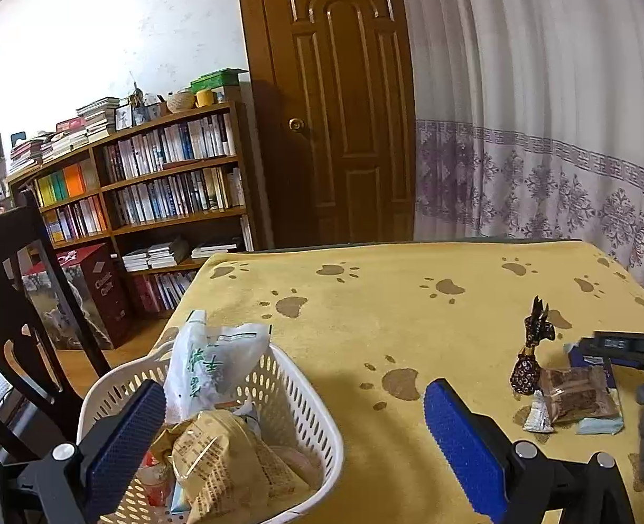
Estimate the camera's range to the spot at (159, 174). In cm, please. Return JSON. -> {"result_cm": 144}
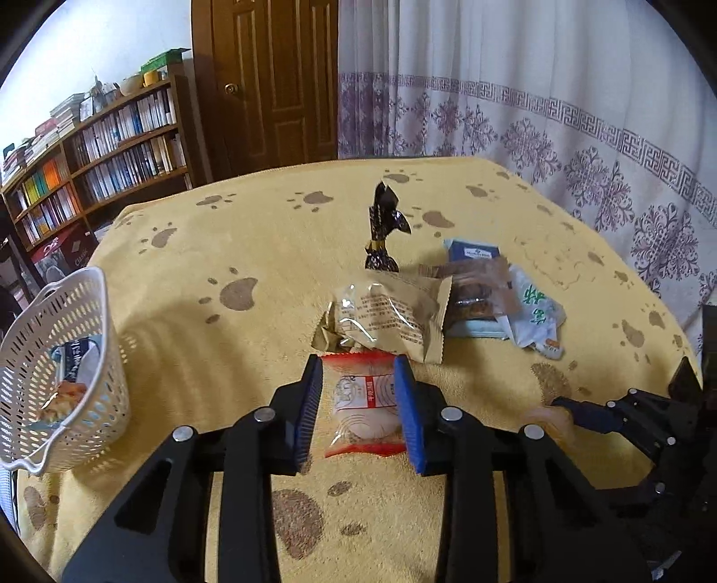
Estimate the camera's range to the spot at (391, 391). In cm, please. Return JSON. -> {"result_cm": 15}
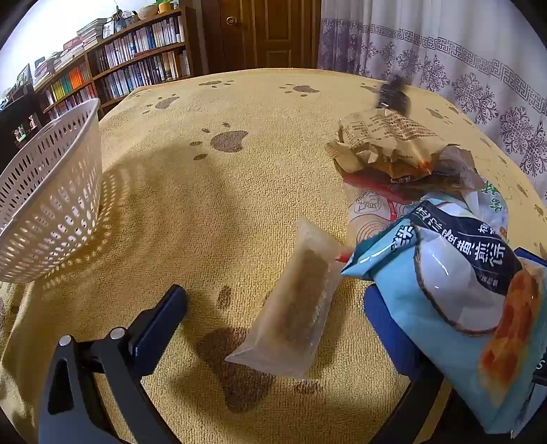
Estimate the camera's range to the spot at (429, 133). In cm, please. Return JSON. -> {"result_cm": 10}
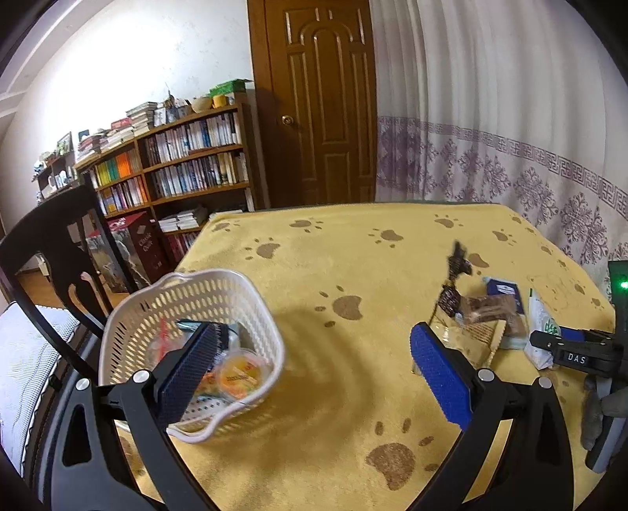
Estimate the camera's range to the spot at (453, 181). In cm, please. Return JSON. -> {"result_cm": 89}
